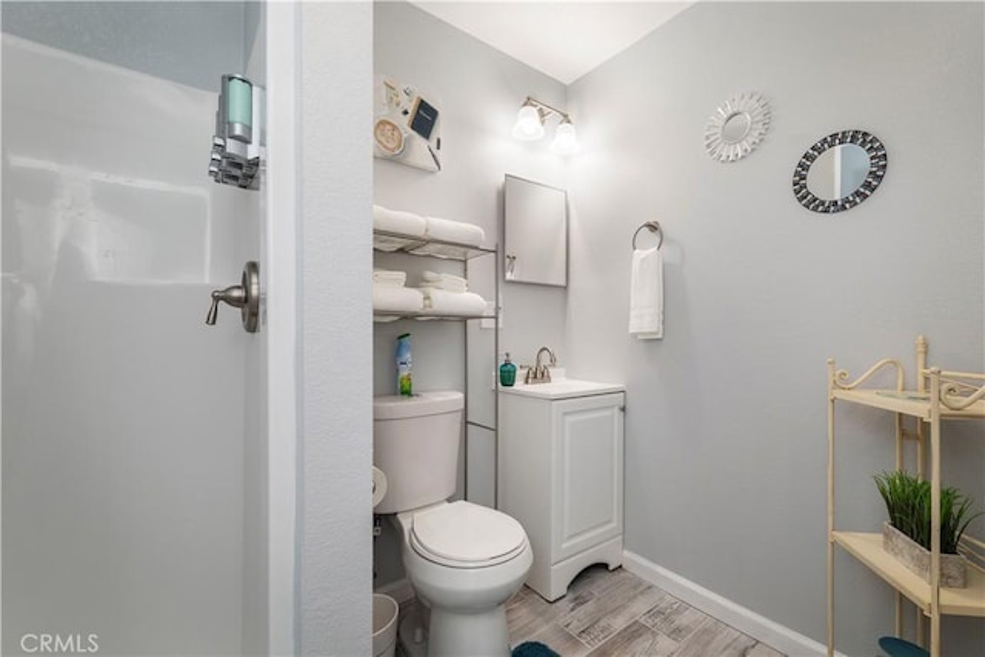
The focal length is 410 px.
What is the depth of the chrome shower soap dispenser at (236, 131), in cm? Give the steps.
Opposite edges: (247, 78), (232, 186)
True size ≈ 19.1 cm
Size in the image = √((247 - 232)² + (186 - 78)²) = 109 px
Depth = focal length · true size / size in the image = 410 · 19.1 / 109 = 71.8 cm
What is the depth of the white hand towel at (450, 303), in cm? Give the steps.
Opposite edges: (424, 300), (487, 305)
True size ≈ 23.9 cm
Size in the image = √((487 - 424)² + (305 - 300)²) = 63 px
Depth = focal length · true size / size in the image = 410 · 23.9 / 63 = 155.5 cm
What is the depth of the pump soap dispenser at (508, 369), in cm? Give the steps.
Opposite edges: (509, 352), (506, 386)
True size ≈ 15.7 cm
Size in the image = √((509 - 506)² + (386 - 352)²) = 34 px
Depth = focal length · true size / size in the image = 410 · 15.7 / 34 = 189.3 cm
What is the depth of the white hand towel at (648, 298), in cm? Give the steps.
Opposite edges: (646, 249), (646, 338)
True size ≈ 38.2 cm
Size in the image = 338 - 249 = 89 px
Depth = focal length · true size / size in the image = 410 · 38.2 / 89 = 176.0 cm
